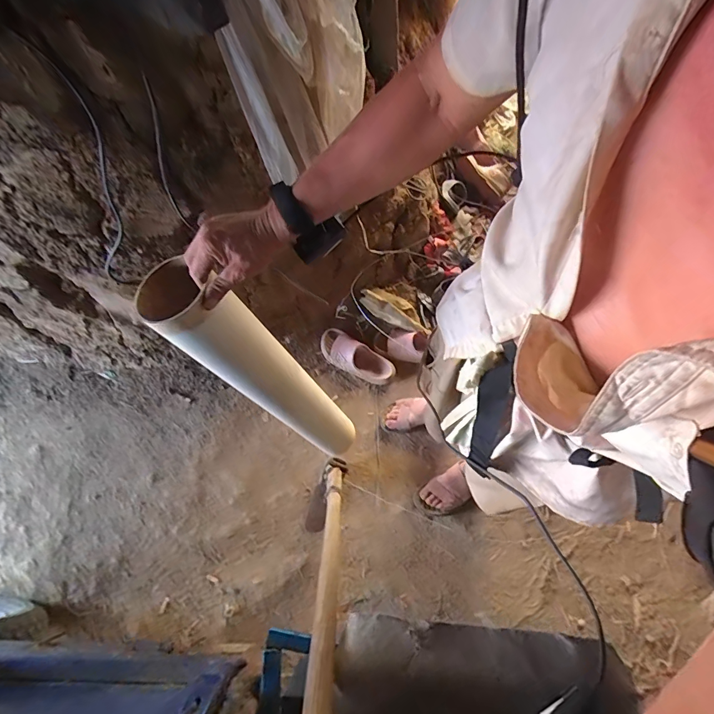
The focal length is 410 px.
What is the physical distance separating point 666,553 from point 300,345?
1.28m

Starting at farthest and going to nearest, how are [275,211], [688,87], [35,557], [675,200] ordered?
[35,557] > [275,211] > [675,200] > [688,87]

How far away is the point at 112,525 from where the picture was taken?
1.20 metres

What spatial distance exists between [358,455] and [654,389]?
1.16m

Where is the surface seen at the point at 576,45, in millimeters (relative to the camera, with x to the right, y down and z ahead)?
(116, -166, 219)

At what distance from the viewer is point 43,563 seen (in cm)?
116.3

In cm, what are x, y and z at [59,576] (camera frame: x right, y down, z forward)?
(-83.9, 61.7, 115.8)

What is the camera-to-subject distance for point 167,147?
771 millimetres

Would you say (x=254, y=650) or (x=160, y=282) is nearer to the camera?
(x=160, y=282)

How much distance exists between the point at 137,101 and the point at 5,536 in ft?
4.08

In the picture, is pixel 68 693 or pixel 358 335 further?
pixel 358 335

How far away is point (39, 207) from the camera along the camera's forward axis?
79.6 cm

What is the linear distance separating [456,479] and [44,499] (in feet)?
4.03

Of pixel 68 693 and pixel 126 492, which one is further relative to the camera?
pixel 126 492

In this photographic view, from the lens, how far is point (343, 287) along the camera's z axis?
142.3 centimetres

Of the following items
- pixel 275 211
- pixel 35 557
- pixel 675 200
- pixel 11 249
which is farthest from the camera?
pixel 35 557

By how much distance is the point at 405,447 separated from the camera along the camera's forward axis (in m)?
1.33

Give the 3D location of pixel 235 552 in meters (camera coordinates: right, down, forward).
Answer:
(-0.356, 0.569, 1.199)

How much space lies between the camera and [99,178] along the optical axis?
30.13 inches

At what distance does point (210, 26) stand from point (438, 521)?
1.23m

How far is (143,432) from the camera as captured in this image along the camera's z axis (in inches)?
50.74

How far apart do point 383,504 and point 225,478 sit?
0.49m

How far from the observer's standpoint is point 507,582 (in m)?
1.18
